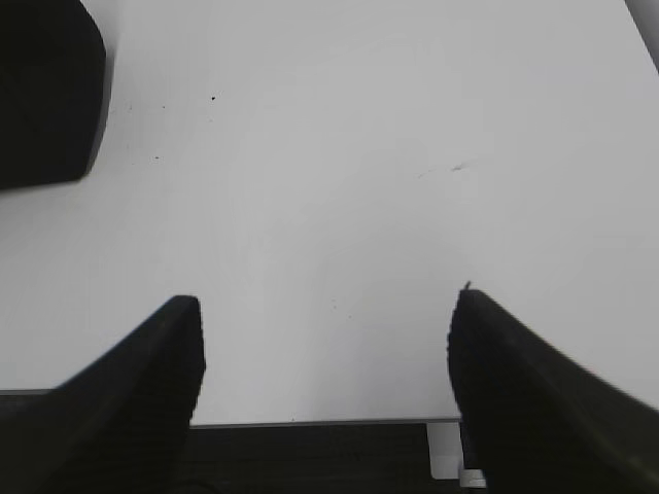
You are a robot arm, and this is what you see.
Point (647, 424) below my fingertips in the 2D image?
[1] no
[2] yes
[2] yes

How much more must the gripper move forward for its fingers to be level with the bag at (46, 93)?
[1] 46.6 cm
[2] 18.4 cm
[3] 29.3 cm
[3] 29.3 cm

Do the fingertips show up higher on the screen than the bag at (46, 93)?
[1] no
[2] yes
[1] no

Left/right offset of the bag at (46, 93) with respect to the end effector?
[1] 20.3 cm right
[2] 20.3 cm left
[2] 20.3 cm left

